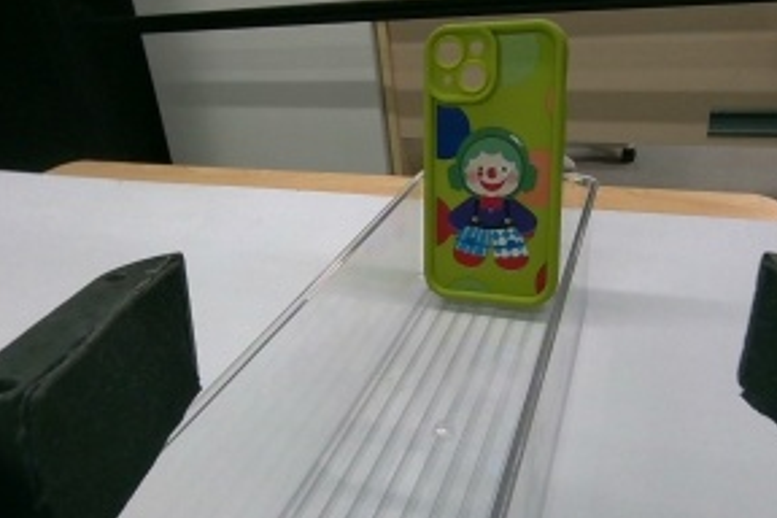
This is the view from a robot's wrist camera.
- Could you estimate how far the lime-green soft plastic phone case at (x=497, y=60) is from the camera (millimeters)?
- 303 millimeters
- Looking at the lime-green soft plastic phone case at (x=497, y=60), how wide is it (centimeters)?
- 7.5 centimeters
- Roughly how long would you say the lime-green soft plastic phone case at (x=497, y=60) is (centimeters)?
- 14.8 centimeters
